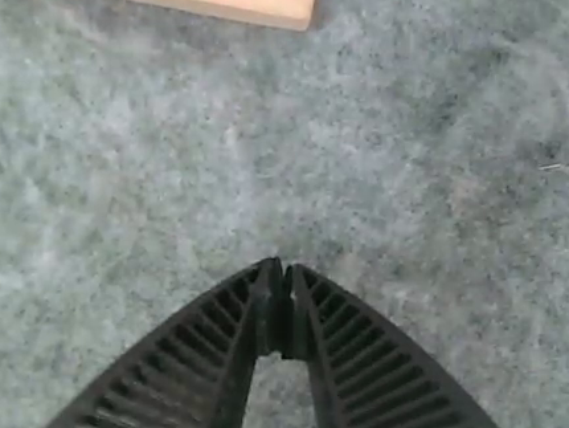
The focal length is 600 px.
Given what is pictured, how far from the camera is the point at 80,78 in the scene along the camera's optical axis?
0.13m

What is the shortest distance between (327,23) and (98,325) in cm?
8.3

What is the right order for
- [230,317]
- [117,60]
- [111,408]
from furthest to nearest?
1. [117,60]
2. [230,317]
3. [111,408]

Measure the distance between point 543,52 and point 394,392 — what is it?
0.320ft

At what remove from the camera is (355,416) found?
0.284 feet

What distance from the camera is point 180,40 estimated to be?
0.13 metres

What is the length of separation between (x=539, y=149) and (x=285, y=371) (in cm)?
8.1

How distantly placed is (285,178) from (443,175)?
0.04 m

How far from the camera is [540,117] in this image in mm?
142

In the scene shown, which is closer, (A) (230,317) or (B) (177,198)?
(A) (230,317)

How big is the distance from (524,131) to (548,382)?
0.06 m

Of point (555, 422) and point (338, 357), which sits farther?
point (555, 422)

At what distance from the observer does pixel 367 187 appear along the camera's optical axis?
0.449ft

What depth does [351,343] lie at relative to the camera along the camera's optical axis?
0.10m

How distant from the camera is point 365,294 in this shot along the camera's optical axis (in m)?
0.14

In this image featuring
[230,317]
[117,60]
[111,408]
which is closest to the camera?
[111,408]

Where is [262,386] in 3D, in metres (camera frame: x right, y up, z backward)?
(-0.005, -0.037, -0.133)

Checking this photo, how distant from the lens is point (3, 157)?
127mm

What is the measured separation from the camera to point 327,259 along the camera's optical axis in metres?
0.14

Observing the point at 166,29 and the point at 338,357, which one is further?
the point at 166,29

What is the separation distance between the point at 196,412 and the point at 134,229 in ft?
0.18

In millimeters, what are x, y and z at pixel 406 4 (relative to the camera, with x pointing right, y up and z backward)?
(29, 50, -139)

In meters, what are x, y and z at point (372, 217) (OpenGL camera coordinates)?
(0.020, -0.001, -0.137)
